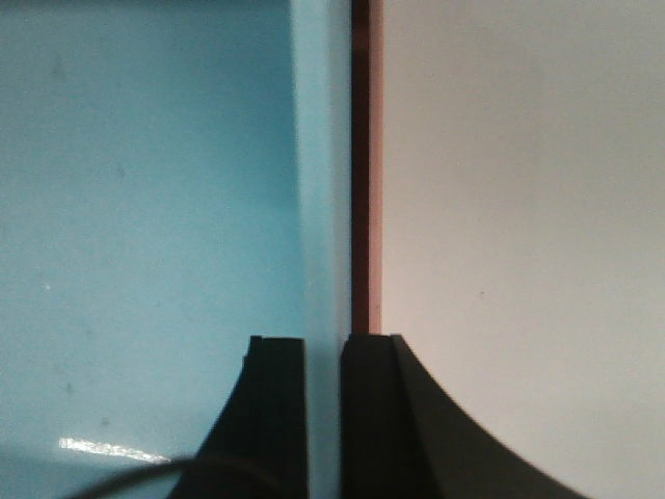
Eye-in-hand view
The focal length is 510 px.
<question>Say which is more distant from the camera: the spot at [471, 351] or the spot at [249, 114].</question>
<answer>spot at [471, 351]</answer>
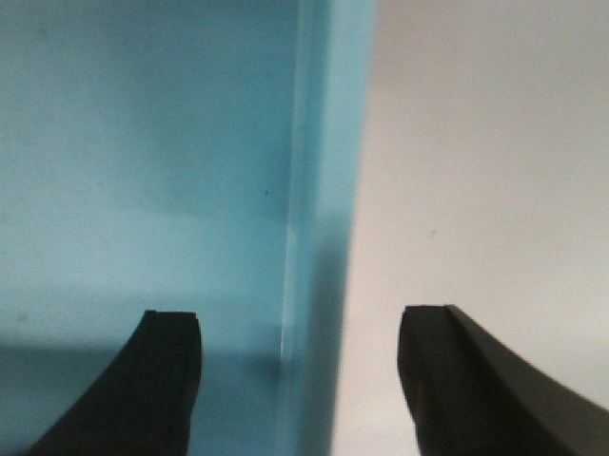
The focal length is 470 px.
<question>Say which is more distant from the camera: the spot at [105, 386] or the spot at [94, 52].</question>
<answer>spot at [94, 52]</answer>
